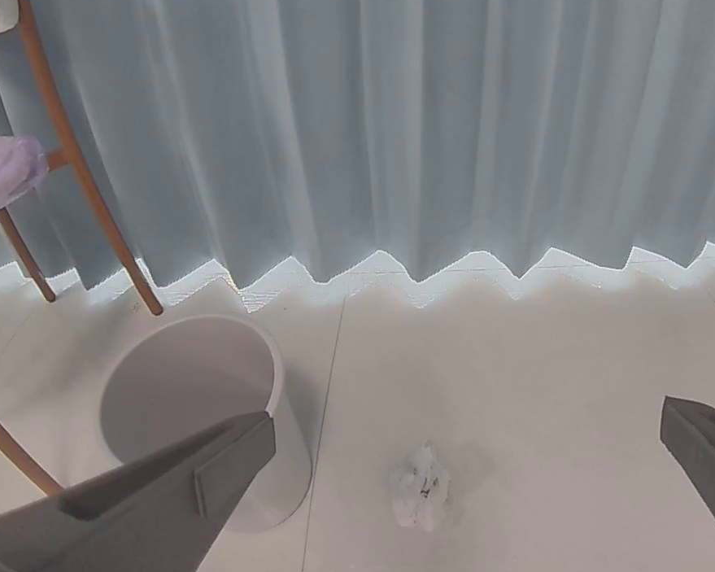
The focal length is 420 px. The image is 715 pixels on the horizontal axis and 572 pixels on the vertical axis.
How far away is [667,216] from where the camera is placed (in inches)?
26.43

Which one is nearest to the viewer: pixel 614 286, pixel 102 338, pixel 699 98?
pixel 699 98

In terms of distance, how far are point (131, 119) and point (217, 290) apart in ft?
1.296

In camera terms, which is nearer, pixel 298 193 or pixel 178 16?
pixel 178 16

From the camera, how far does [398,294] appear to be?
0.849m

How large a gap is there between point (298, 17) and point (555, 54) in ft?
1.259

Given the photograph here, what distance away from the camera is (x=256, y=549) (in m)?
0.549

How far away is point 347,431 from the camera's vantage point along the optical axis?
65.8 centimetres

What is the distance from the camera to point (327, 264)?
84.6 cm

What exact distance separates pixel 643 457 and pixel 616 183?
0.474 metres

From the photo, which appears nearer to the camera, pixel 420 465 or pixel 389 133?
pixel 420 465

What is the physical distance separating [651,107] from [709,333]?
1.433ft

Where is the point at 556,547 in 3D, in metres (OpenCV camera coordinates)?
(0.232, 0.348, 0.466)

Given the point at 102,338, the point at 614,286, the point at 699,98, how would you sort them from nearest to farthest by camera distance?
the point at 699,98 < the point at 614,286 < the point at 102,338

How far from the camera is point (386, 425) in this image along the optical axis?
650 millimetres

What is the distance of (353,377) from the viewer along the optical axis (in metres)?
0.726

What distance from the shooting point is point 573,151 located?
0.636 metres

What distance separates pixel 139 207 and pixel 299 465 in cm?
57.4

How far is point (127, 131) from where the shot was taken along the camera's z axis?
0.717 meters

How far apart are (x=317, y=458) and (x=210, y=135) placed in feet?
1.779

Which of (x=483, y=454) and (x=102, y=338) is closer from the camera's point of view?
(x=483, y=454)

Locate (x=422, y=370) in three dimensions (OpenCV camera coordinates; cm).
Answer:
(10.5, 14.3, 70.9)

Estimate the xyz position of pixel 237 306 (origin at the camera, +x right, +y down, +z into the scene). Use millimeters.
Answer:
(-251, 45, 904)
